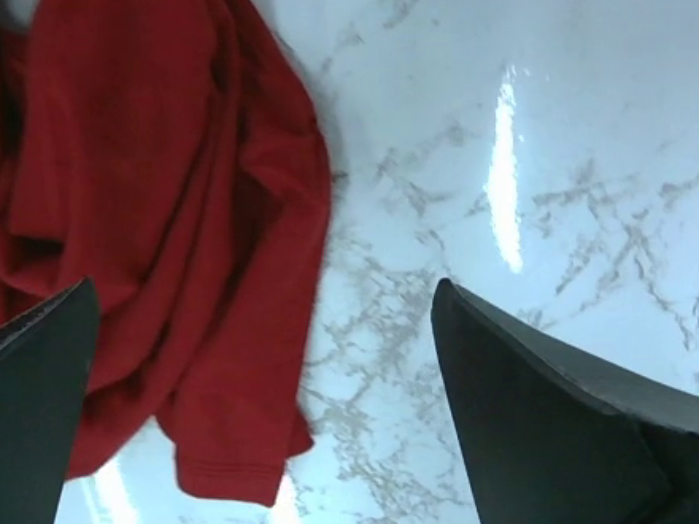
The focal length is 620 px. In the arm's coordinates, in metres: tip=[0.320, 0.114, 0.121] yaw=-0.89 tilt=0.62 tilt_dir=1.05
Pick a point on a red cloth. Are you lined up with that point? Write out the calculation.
Red cloth: at (162, 172)
Going straight down, the gripper lands at: (324, 200)
Gap right in the picture ≈ -0.049 m
Gap up in the picture ≈ 0.017 m
Picture right, in the arm's axes = (cos(yaw), sin(yaw)) = (cos(-0.89), sin(-0.89)) = (0.629, -0.777)
Picture up, in the arm's axes = (-sin(yaw), cos(yaw)) = (0.777, 0.629)
Move = gap right × picture right + gap up × picture up = -0.049 × (0.629, -0.777) + 0.017 × (0.777, 0.629) = (-0.018, 0.049) m
Goal = tip + move = (0.320, 0.114) + (-0.018, 0.049) = (0.302, 0.163) m
Distance to move = √((-0.018)² + 0.049²) = 0.052 m
Lined up (within 0.02 m)? 0.052 ≥ 0.02, so no
